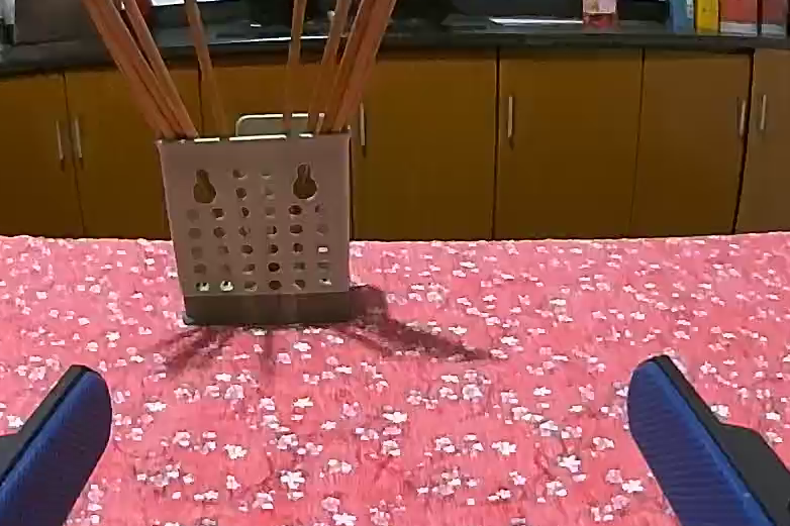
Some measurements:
Say how far the chopstick at (172,103) is from the perforated beige utensil holder at (257,208). Answer in millimetres.
They're about 92 millimetres apart.
How much is the width of the perforated beige utensil holder, in millimetres?
About 127 millimetres across.
what is distance of the perforated beige utensil holder to the camera
Answer in millimetres.
422 millimetres from the camera.
